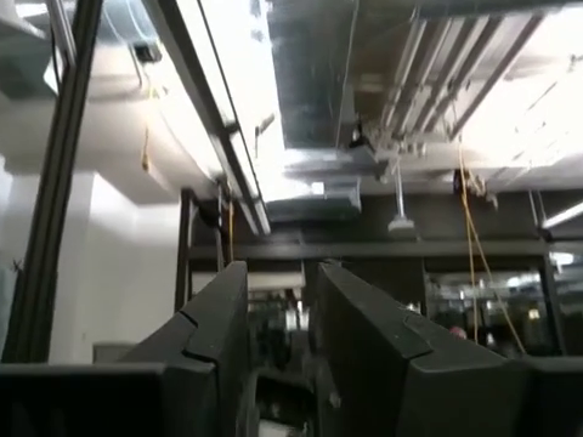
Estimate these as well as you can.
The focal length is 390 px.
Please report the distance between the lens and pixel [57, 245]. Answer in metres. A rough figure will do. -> About 0.52 metres.
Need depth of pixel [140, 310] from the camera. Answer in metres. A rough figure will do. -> That's 3.60 metres.
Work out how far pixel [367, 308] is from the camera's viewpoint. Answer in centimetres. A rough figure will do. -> Somewhere near 8 centimetres.
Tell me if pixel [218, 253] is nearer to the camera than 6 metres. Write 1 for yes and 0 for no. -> 1
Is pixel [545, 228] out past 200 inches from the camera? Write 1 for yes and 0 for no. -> 0
